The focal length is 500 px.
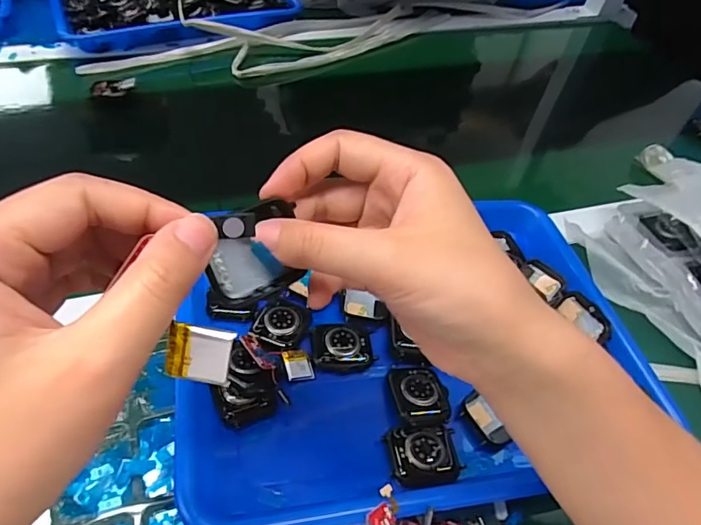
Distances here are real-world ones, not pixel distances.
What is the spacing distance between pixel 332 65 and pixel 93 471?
1.847 ft

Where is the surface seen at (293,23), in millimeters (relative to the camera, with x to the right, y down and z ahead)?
(-79, -333, 689)

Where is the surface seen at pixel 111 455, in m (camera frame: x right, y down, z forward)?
(-0.151, 0.122, 0.305)

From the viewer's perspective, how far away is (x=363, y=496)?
29.1cm

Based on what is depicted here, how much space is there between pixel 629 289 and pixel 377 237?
1.093 feet

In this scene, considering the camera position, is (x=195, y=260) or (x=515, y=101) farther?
(x=515, y=101)

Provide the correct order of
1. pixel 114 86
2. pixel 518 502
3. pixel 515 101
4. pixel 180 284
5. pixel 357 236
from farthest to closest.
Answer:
pixel 515 101, pixel 114 86, pixel 518 502, pixel 357 236, pixel 180 284

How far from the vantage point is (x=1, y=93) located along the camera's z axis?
1.955 m

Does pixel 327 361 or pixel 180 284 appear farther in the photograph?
pixel 327 361

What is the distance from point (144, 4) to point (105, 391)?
2.275 feet

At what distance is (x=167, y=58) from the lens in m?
0.636

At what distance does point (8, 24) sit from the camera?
66.1 cm

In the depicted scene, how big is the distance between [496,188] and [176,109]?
708 millimetres

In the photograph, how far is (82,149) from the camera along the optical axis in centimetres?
100.6

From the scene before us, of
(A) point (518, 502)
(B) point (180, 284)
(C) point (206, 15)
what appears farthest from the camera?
(C) point (206, 15)

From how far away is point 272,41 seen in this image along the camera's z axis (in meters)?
0.654

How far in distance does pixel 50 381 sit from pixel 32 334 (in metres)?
0.014

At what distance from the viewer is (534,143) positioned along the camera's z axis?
980mm

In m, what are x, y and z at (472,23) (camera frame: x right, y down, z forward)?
(0.184, -0.365, 0.770)

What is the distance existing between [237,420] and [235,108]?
926 mm

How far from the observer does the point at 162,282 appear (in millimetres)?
137

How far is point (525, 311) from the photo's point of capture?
193mm

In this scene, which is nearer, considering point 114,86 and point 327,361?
point 327,361
